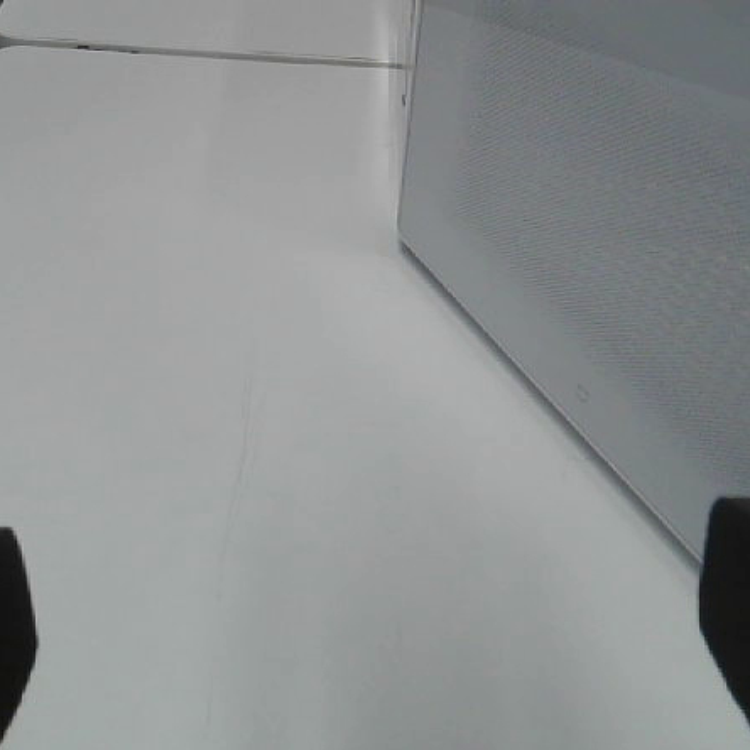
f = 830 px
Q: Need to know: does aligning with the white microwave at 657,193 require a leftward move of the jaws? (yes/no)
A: no
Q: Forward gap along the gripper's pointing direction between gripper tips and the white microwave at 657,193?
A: Around 9 in to go.
